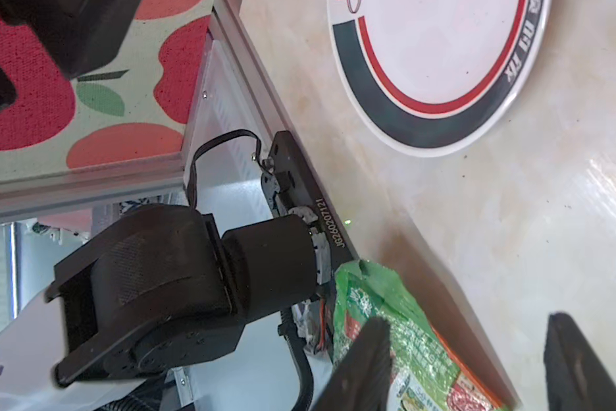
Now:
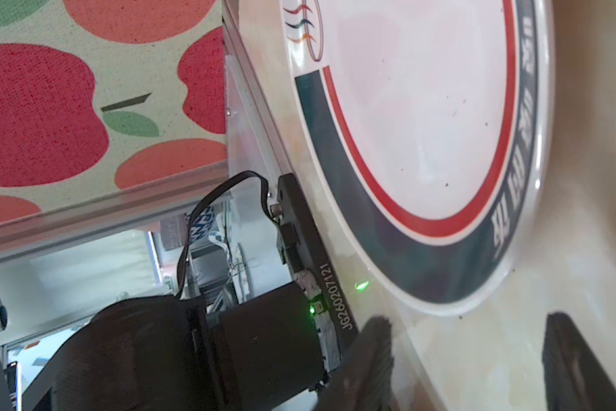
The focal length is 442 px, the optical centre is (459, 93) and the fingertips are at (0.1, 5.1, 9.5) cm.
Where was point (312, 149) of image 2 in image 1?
[343, 77]
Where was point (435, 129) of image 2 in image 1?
[460, 38]
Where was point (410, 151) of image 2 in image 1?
[434, 63]
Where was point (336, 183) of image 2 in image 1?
[363, 97]
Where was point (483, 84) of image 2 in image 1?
[500, 0]
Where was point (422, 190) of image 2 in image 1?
[443, 84]
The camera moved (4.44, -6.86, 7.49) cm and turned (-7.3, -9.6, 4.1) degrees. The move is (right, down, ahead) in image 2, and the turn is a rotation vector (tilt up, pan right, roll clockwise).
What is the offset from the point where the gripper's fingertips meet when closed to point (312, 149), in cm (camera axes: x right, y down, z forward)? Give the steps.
Same point in image 1: (343, 77)
Lens distortion: small
With the camera's turn undone = (343, 77) rotated by (7.3, 9.6, -4.1) degrees = (416, 27)
Shift in y = 27 - 149 = -122 px
Pixels from centre = 27 - 93 = -66 px
Depth = (focal length * move down - pixels from centre * move ahead) / shift = (442 * (-6.86) - (-66) * 7.49) / (-122) = (-3032.12 - (-494.34)) / (-122) = -2537.78 / (-122) = 20.8 cm
Right of the camera = (x - centre x) * depth / focal length = (312 - 459) * 20.8 / 442 = -6.9 cm
Down from the camera = (y - centre y) * depth / focal length = (149 - 93) * 20.8 / 442 = 2.6 cm
From the fingertips = (right, down, depth) - fingertips = (-6.9, 2.6, 20.8) - (0.1, 5.1, 9.5) = (-7.0, -2.5, 11.3) cm
Between the fingers? no
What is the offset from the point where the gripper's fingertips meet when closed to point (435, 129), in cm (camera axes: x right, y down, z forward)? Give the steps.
Same point in image 1: (460, 38)
Lens distortion: small
With the camera's turn undone = (460, 38) rotated by (7.3, 9.6, -4.1) degrees = (530, -24)
Shift in y = -24 - 129 = -153 px
Pixels from centre = -24 - 93 = -117 px
Depth = (focal length * move down - pixels from centre * move ahead) / shift = (442 * (-6.86) - (-117) * 7.49) / (-153) = (-3032.12 - (-876.33)) / (-153) = -2155.79 / (-153) = 14.1 cm
Right of the camera = (x - centre x) * depth / focal length = (435 - 459) * 14.1 / 442 = -0.8 cm
Down from the camera = (y - centre y) * depth / focal length = (129 - 93) * 14.1 / 442 = 1.1 cm
From the fingertips = (right, down, depth) - fingertips = (-0.8, 1.1, 14.1) - (0.1, 5.1, 9.5) = (-0.9, -4.0, 4.6) cm
Between the fingers? no
